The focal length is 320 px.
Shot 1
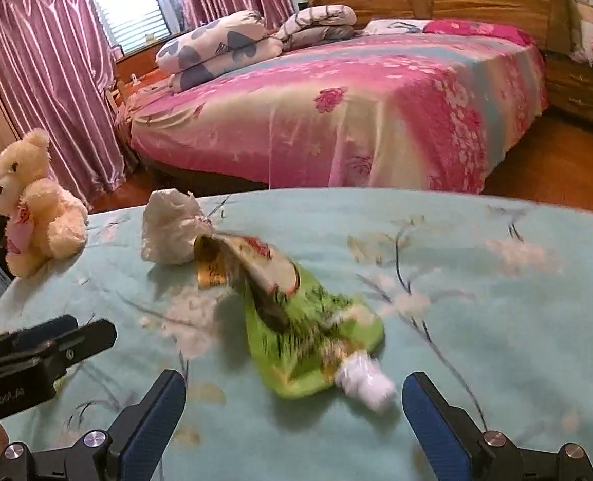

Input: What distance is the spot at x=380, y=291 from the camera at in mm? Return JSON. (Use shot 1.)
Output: {"answer_mm": 168}
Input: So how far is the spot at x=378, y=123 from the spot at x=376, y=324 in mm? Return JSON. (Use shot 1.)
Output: {"answer_mm": 427}
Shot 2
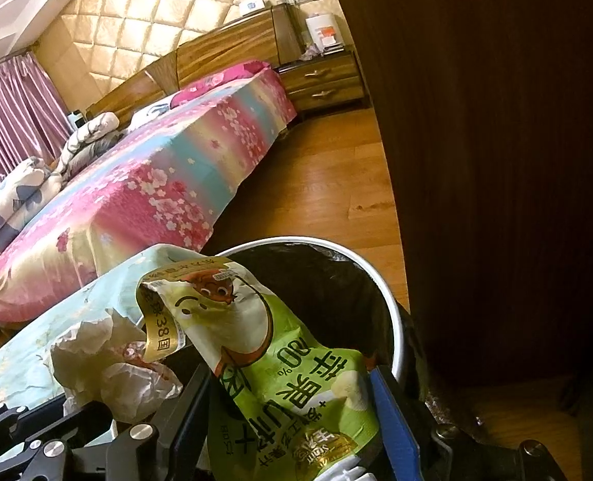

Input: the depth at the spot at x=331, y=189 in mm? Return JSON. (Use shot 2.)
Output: {"answer_mm": 1254}
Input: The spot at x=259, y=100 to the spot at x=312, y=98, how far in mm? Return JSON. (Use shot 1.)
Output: {"answer_mm": 177}
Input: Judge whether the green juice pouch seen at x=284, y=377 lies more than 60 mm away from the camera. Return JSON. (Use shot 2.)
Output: {"answer": true}
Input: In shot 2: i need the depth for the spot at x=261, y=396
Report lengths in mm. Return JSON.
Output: {"answer_mm": 96}
